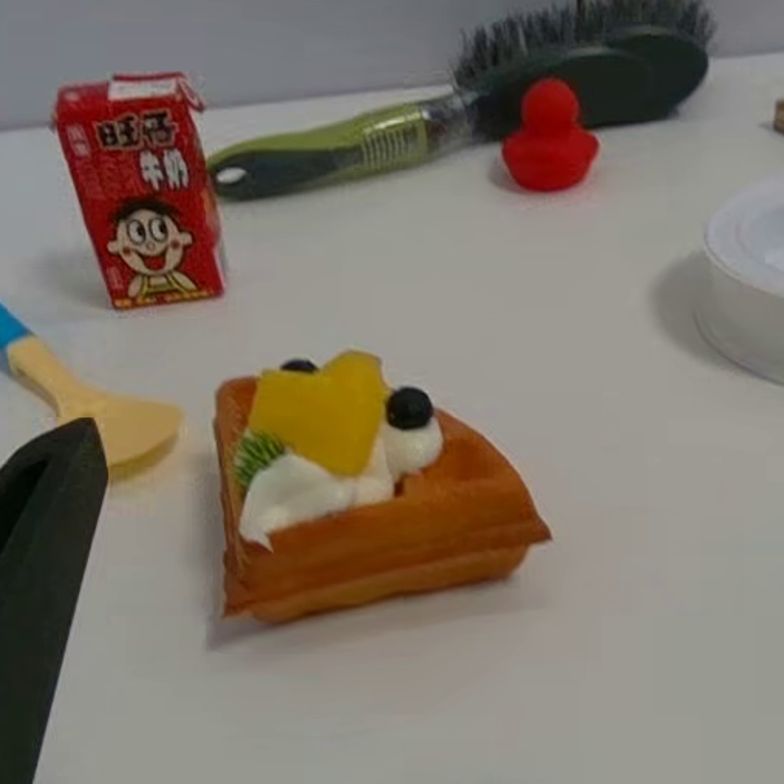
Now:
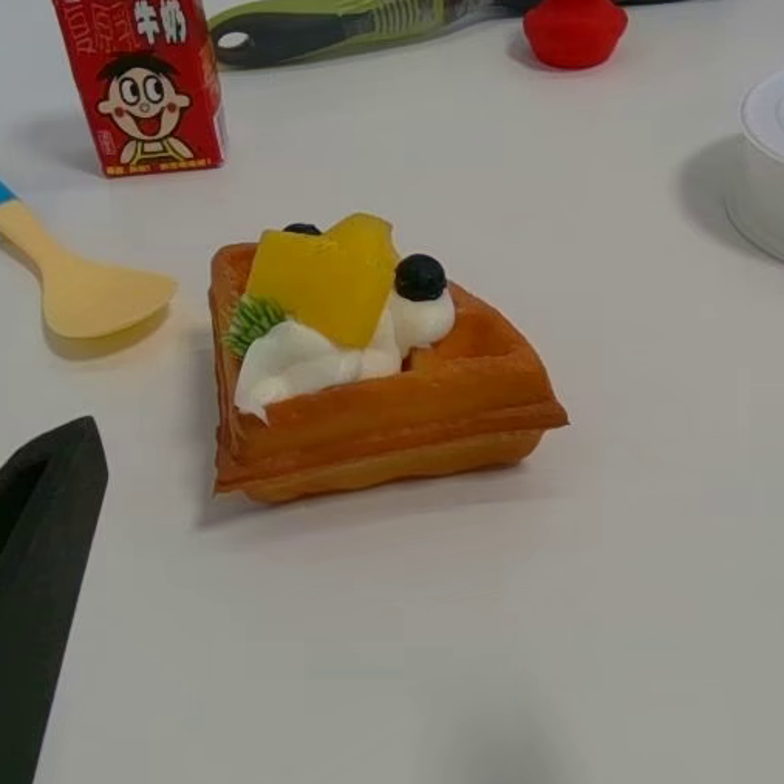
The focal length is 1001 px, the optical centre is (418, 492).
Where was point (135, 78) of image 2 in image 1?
[141, 219]
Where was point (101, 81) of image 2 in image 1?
[109, 223]
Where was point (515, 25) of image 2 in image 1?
[494, 151]
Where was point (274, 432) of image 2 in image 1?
[277, 557]
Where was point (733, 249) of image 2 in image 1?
[704, 361]
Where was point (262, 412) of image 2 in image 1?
[265, 539]
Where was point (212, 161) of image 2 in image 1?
[214, 291]
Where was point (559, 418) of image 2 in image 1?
[542, 534]
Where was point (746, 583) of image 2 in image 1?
[724, 685]
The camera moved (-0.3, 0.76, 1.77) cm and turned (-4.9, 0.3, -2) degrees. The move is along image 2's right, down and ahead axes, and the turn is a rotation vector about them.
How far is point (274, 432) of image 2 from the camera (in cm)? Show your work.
In image 1: (277, 557)
Lens distortion: small
Corrected for the turn = (277, 557) rotated by (4.9, -0.3, 2) degrees = (271, 466)
Parallax in y = 466 - 432 = 34 px
Pixels from centre = 466 - 492 = -26 px
Depth = (focal length * move down - pixels from centre * move ahead) / parallax = (1001 * 0.76 - (-26) * 1.77) / 34 = (760.76 - (-46.02)) / 34 = 806.78 / 34 = 23.7 cm
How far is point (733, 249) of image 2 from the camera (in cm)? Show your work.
In image 1: (704, 361)
Lens distortion: small
Corrected for the turn = (704, 361) rotated by (4.9, -0.3, 2) degrees = (708, 283)
Parallax in y = 283 - 249 = 34 px
Pixels from centre = 283 - 492 = -209 px
Depth = (focal length * move down - pixels from centre * move ahead) / parallax = (1001 * 0.76 - (-209) * 1.77) / 34 = (760.76 - (-369.93)) / 34 = 1130.69 / 34 = 33.3 cm
